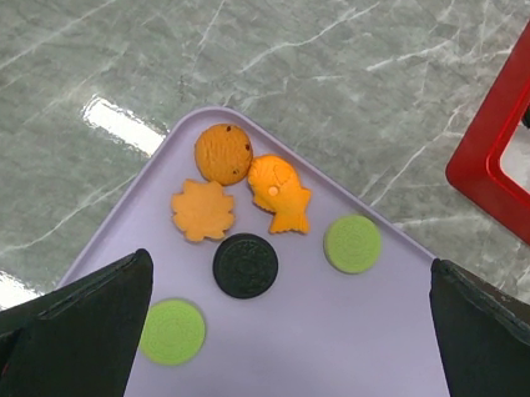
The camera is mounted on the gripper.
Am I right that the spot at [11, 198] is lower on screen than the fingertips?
no
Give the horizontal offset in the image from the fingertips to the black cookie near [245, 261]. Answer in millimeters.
left by 40 millimeters
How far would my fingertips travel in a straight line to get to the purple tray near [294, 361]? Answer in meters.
0.231 meters
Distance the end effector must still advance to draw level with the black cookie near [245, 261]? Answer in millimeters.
107 millimeters
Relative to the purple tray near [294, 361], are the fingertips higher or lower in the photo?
higher
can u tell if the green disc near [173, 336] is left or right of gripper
left
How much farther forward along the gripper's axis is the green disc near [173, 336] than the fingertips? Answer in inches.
2.4 inches
